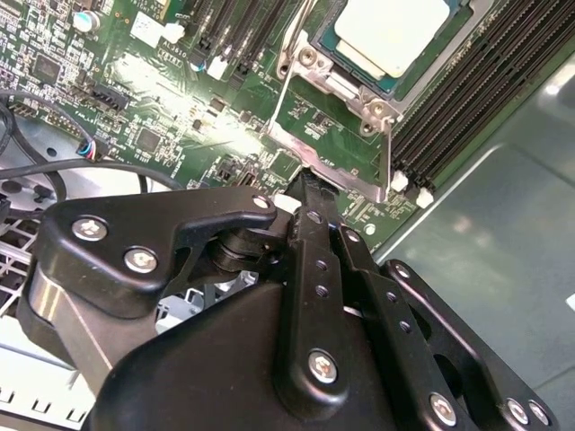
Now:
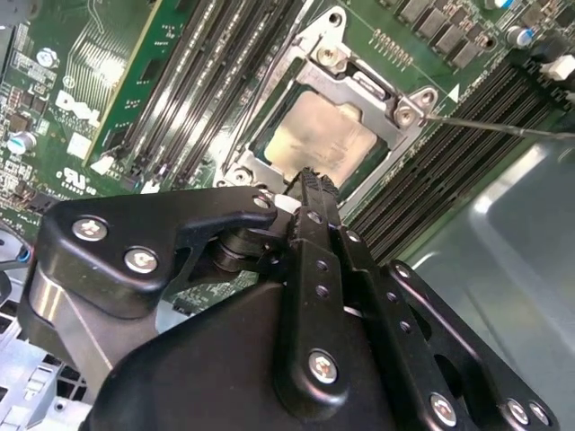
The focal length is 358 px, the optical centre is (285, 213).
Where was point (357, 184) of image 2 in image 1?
[425, 64]
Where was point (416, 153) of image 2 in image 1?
[485, 31]
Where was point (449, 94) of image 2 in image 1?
out of view
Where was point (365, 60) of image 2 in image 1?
out of view
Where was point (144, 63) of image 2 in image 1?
out of view
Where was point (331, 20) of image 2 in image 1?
out of view
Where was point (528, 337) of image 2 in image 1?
out of view
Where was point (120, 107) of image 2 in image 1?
out of view
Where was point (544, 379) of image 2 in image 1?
out of view
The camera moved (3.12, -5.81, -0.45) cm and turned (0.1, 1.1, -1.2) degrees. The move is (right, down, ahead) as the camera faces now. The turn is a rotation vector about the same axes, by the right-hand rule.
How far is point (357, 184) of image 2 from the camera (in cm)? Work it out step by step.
Same point in image 1: (425, 64)
Lens distortion: small
Without the rotation = (425, 64) rotated by (-0.1, -1.1, 1.2) degrees = (420, 69)
Disparity in y = 69 - 184 = -115 px
Pixels from centre = 69 - 213 = -144 px
Depth = (focal length · move down - pixels from centre · move ahead) / disparity = (358 · (-5.81) - (-144) · (-0.45)) / (-115) = (-2079.98 - 64.8) / (-115) = -2144.78 / (-115) = 18.7 cm
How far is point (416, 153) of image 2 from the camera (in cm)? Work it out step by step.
Same point in image 1: (485, 31)
Lens distortion: small
Without the rotation = (485, 31) rotated by (-0.1, -1.1, 1.2) degrees = (480, 38)
Disparity in y = 38 - 153 = -115 px
Pixels from centre = 38 - 213 = -175 px
Depth = (focal length · move down - pixels from centre · move ahead) / disparity = (358 · (-5.81) - (-175) · (-0.45)) / (-115) = (-2079.98 - 78.75) / (-115) = -2158.73 / (-115) = 18.8 cm
